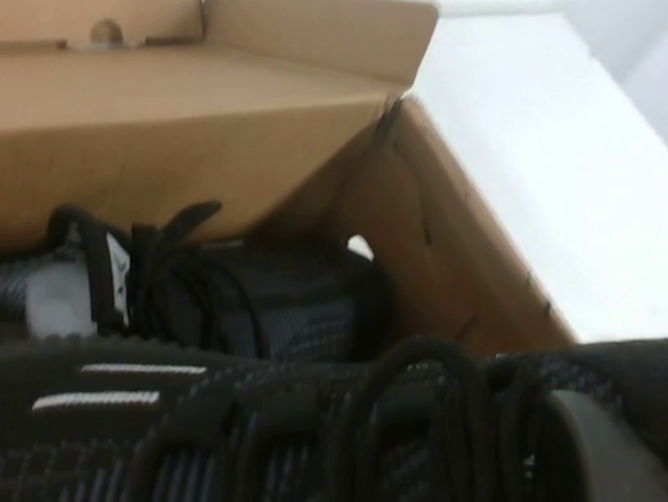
more remote of the spot at 148,239 and the spot at 478,250 = spot at 478,250
the spot at 370,197 z distance from camera (m) = 0.415
the spot at 363,47 z-depth (m) = 0.400
the spot at 599,190 z-depth (m) = 0.594
